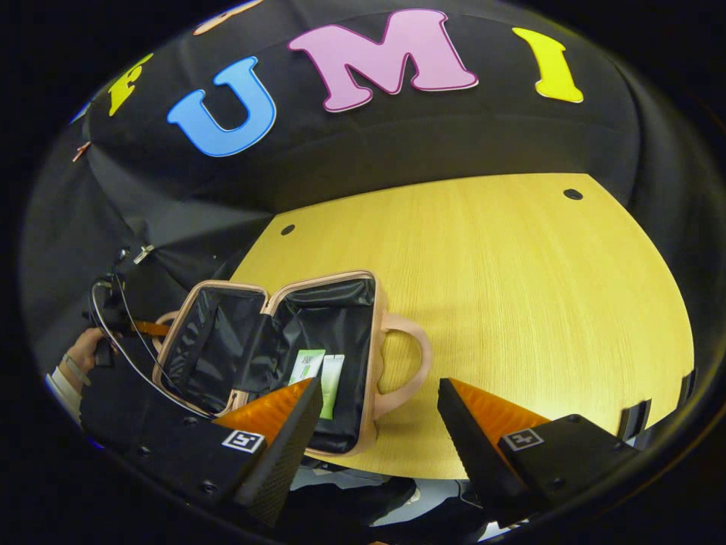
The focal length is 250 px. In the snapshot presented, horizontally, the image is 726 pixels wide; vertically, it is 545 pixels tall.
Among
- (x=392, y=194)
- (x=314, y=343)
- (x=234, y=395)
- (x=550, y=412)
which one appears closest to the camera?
(x=550, y=412)

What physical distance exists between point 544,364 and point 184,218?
104.9cm

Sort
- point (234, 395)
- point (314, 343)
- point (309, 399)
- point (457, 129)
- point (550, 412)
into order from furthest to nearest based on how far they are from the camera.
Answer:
point (457, 129)
point (314, 343)
point (234, 395)
point (550, 412)
point (309, 399)

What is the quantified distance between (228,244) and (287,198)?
1.041 feet

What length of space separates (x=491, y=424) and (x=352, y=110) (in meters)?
0.619

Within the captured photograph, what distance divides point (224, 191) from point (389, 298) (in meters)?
0.662

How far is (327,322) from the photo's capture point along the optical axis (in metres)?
0.430

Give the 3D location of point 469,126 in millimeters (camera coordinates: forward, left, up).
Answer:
(435, -248, 401)

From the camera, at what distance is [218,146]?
1.591 ft

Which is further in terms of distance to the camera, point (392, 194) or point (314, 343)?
point (392, 194)

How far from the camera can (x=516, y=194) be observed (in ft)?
1.650

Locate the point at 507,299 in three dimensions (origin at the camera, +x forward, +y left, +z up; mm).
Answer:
(336, -231, -48)

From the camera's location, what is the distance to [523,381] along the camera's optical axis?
0.783ft

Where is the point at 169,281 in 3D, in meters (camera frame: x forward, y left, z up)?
(0.635, 0.679, -0.029)

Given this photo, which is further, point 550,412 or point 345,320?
point 345,320

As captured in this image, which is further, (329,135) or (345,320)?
(329,135)

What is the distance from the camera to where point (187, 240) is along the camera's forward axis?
0.698 m

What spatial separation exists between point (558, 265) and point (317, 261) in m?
0.531

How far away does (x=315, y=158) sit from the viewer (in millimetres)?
574

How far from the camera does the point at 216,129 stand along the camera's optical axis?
434 millimetres

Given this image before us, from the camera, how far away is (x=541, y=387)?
21.9 cm

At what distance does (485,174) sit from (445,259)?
365 millimetres

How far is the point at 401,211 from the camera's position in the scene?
0.603 meters
